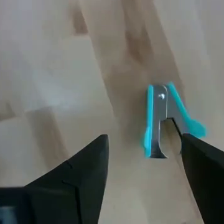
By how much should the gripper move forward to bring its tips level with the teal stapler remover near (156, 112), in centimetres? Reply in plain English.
Roughly 5 centimeters.

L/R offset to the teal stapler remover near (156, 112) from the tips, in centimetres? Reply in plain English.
Close to 1 centimeter right.

